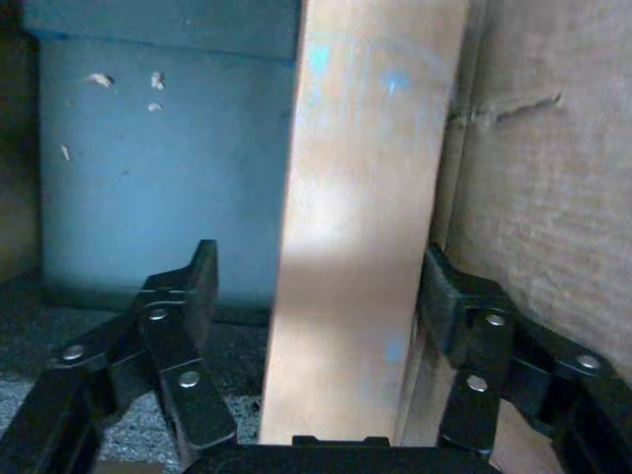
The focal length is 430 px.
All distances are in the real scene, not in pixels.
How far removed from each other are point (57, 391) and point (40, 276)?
0.872 feet

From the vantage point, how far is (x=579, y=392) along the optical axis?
95 mm

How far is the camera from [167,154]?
10.61 inches

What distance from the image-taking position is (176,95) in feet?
0.851

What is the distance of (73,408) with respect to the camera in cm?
8.0

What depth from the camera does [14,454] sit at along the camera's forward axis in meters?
0.069

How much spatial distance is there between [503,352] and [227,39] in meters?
0.225

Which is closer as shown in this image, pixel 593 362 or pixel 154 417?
pixel 593 362

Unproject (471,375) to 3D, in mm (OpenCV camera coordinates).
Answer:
(33, 29, 92)

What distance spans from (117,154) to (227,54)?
93mm

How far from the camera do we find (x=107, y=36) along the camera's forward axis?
0.241m

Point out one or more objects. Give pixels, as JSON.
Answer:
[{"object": "box", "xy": [361, 226]}]

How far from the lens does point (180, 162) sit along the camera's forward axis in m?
0.271

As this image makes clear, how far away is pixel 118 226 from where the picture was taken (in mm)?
280

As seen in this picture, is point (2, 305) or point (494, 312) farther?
point (2, 305)

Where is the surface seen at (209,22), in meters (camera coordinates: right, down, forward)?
(-0.061, -0.123, 0.244)

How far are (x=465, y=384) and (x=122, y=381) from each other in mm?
77
